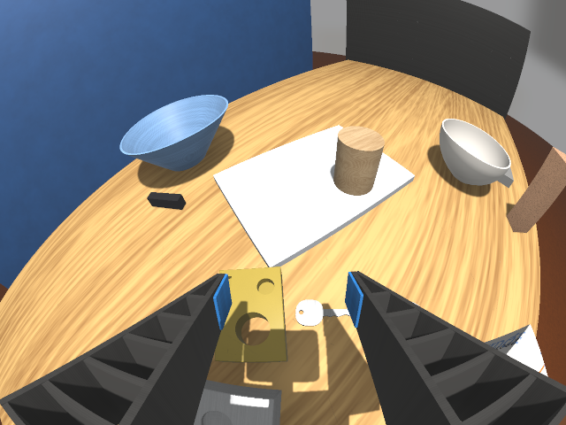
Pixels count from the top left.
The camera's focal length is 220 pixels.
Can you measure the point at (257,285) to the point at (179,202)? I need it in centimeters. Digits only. 14.6
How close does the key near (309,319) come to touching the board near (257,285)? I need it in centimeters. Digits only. 0.9
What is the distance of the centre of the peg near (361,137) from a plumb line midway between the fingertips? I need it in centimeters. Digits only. 17.1
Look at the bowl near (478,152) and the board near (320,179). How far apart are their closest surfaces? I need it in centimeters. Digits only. 5.9
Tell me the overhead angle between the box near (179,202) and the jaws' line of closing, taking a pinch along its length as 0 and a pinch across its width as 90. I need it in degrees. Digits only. 11
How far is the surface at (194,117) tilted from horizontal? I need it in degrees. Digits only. 54
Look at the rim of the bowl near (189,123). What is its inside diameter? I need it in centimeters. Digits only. 16.7
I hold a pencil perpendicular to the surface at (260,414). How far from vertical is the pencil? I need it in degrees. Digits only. 0
